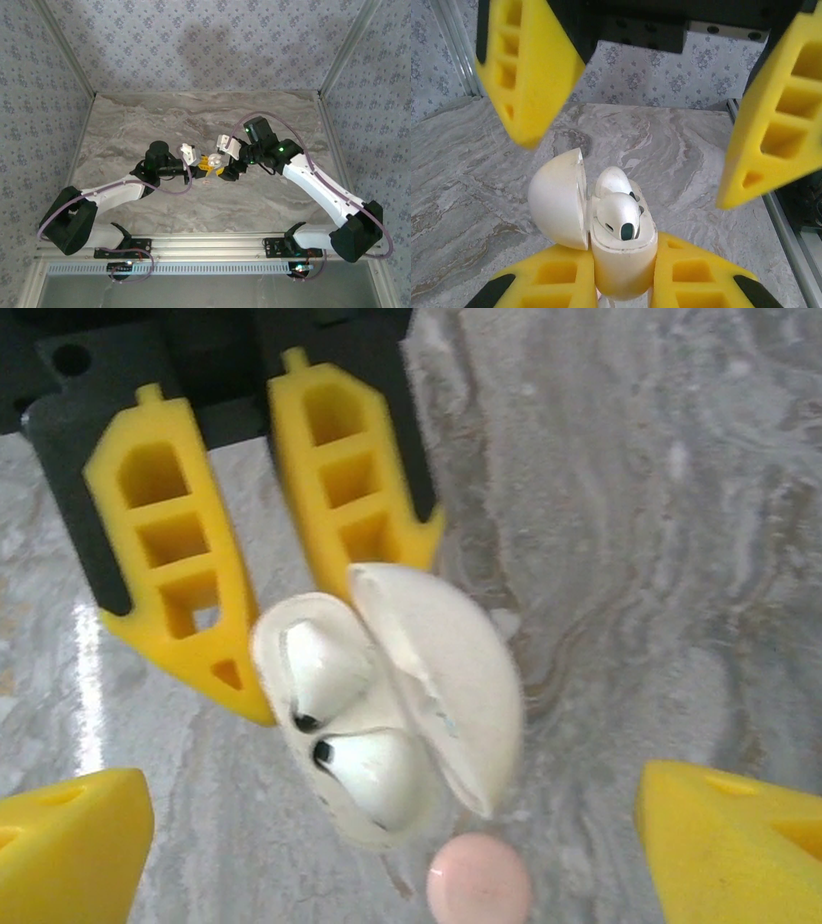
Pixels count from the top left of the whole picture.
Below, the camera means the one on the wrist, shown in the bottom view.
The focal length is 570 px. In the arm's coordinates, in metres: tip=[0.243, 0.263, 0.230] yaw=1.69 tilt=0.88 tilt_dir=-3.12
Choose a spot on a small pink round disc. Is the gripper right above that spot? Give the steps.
Small pink round disc: pixel (480, 881)
Where the gripper would land: (394, 792)
Error right in the picture ≈ 0.062 m
Error up in the picture ≈ -0.026 m
Picture right, in the arm's axes = (cos(yaw), sin(yaw)) = (cos(1.69), sin(1.69)) = (-0.119, 0.993)
Picture up, in the arm's axes = (-sin(yaw), cos(yaw)) = (-0.993, -0.119)
Move = error right × picture right + error up × picture up = 0.062 × (-0.119, 0.993) + (-0.026) × (-0.993, -0.119) = (0.018, 0.065) m
New position = tip + move = (0.243, 0.263) + (0.018, 0.065) = (0.261, 0.328) m
Length of the move = √(0.018² + 0.065²) = 0.067 m
Lined up (within 0.02 m)? 0.067 ≥ 0.02, so no
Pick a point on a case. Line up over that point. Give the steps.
Case: pixel (357, 729)
Where the gripper would land: (394, 792)
Error right in the picture ≈ -0.006 m
Error up in the picture ≈ 0.010 m
Picture right, in the arm's axes = (cos(yaw), sin(yaw)) = (cos(1.69), sin(1.69)) = (-0.119, 0.993)
Picture up, in the arm's axes = (-sin(yaw), cos(yaw)) = (-0.993, -0.119)
Move = error right × picture right + error up × picture up = -0.006 × (-0.119, 0.993) + 0.010 × (-0.993, -0.119) = (-0.009, -0.007) m
New position = tip + move = (0.243, 0.263) + (-0.009, -0.007) = (0.234, 0.256) m
Length of the move = √((-0.009)² + (-0.007)²) = 0.011 m
Lined up before moving (within 0.02 m)? 0.011 < 0.02, so yes
